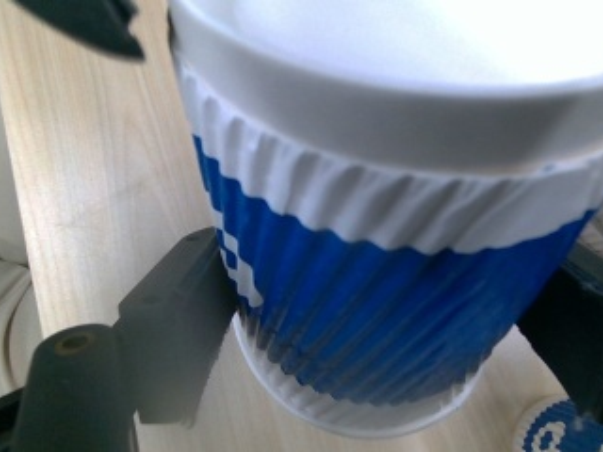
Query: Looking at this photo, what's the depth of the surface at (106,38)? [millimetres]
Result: 40mm.
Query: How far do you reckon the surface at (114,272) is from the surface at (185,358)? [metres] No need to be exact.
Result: Approximately 0.18m.
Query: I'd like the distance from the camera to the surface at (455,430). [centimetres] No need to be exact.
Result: Close to 20cm.
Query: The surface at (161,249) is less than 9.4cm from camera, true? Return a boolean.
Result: False
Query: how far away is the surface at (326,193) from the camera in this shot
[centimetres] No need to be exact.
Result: Somewhere near 5cm.
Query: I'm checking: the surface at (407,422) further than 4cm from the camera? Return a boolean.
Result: True
